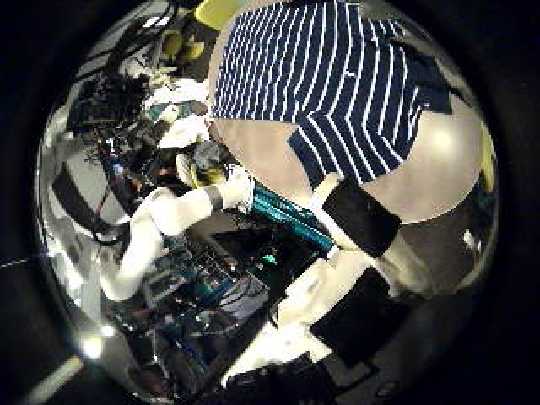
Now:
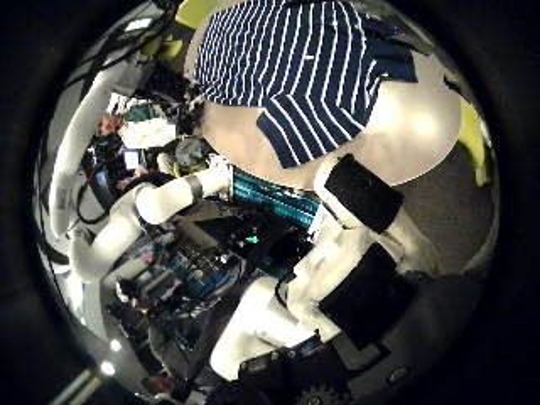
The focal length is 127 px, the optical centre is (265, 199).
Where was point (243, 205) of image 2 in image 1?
[262, 219]
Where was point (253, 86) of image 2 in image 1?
[287, 100]
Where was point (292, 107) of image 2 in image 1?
[330, 128]
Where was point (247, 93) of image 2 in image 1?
[280, 107]
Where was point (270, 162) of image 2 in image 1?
[299, 184]
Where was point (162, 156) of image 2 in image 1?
[181, 156]
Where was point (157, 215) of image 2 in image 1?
[173, 226]
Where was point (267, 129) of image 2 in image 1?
[300, 149]
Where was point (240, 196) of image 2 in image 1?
[259, 211]
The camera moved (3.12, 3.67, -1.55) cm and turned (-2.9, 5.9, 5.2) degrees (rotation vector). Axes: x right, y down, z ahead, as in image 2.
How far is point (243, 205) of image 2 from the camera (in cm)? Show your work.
In image 1: (262, 219)
Lens distortion: small
With the camera's turn undone = (262, 219) rotated by (2.9, -5.9, -5.2) degrees = (250, 213)
Disparity in y = 213 - 205 = 8 px, too small to triangulate
Depth by eye ≈ 50.5 cm
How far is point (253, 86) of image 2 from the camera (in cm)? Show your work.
In image 1: (287, 100)
Lens distortion: too large to triangulate
Depth by eye ≈ 23.7 cm
